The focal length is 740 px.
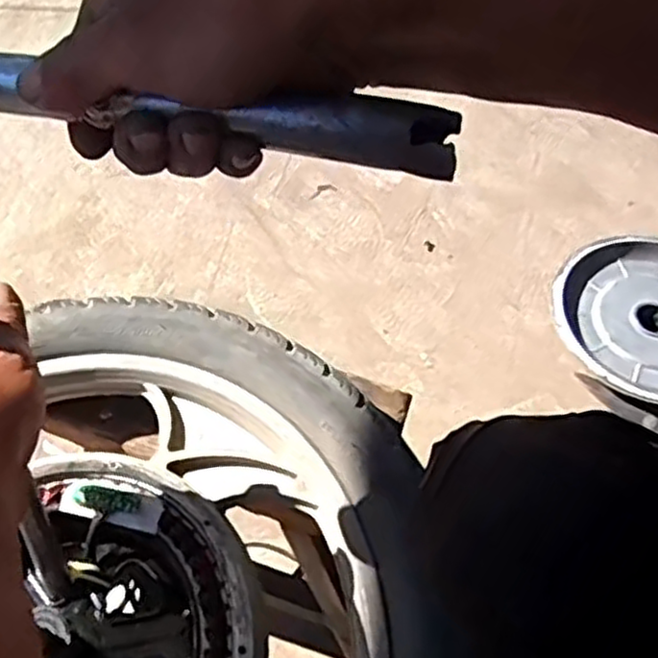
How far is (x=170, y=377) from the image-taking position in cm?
51.1

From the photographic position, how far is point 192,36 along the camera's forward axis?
0.810 ft

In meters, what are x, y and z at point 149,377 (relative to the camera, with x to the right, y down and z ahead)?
(-0.125, 0.033, 0.513)

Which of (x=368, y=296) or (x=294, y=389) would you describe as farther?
(x=368, y=296)

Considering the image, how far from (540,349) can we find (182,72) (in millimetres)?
705

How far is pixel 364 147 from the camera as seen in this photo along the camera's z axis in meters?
0.272

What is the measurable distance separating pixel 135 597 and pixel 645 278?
67.3 cm

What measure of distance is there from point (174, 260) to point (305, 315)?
19.0 cm

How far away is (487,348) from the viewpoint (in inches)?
34.70

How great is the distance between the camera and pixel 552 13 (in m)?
0.264

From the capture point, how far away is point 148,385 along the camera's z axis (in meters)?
0.513

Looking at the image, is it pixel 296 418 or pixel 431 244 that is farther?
pixel 431 244

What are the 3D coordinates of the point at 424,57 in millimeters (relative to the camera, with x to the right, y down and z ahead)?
(36, -103, 275)

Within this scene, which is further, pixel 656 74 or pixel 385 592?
pixel 385 592

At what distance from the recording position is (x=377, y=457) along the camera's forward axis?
0.466 meters

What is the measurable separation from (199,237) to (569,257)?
464mm

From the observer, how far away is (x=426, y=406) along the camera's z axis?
84.8cm

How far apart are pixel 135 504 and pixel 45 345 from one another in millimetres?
133

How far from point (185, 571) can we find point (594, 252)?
642 millimetres

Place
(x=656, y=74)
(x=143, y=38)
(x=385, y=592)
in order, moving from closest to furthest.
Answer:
(x=143, y=38)
(x=656, y=74)
(x=385, y=592)

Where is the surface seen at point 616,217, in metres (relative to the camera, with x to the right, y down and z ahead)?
(0.376, -0.148, 0.990)

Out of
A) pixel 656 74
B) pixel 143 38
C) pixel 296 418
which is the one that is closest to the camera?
pixel 143 38

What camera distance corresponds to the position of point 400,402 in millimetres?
556
